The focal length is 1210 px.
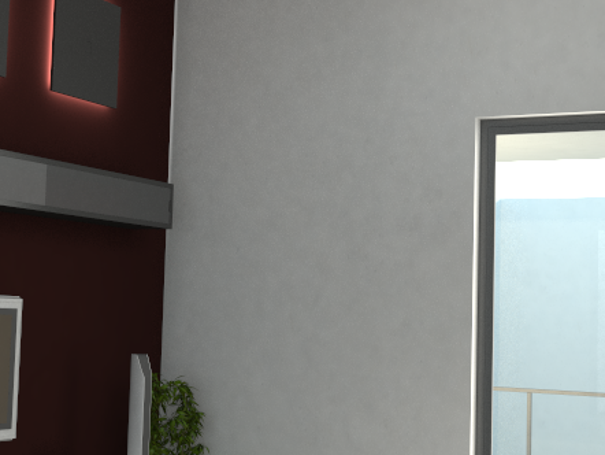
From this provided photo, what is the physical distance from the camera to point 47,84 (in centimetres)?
734

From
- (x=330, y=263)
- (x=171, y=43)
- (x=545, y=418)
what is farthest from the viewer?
(x=171, y=43)

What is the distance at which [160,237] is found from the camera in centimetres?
847

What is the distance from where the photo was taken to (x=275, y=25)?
827 cm

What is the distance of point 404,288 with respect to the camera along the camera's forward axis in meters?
7.72

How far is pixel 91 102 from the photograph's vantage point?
7.68m

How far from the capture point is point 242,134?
8.32m

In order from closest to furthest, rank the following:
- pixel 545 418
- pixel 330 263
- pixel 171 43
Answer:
pixel 545 418
pixel 330 263
pixel 171 43

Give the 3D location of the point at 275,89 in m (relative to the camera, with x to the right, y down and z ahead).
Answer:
(-0.18, -0.94, 8.24)

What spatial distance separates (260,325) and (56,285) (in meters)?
1.46

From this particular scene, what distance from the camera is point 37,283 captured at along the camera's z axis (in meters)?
7.25

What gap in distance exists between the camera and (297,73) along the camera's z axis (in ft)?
26.8

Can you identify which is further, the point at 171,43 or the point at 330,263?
the point at 171,43

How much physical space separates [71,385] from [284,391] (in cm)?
141

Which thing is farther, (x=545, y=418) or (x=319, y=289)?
(x=319, y=289)

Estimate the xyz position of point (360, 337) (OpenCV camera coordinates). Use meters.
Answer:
(0.37, 0.71, 7.83)

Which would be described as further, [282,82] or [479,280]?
[282,82]

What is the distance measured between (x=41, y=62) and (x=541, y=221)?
319 centimetres

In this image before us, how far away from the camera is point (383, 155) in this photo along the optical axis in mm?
7852

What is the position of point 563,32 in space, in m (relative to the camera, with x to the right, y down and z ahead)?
(1.58, -1.18, 7.39)

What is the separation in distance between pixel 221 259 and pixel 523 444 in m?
2.37

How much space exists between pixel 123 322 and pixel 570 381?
9.51 feet

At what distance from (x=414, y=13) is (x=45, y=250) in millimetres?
2785
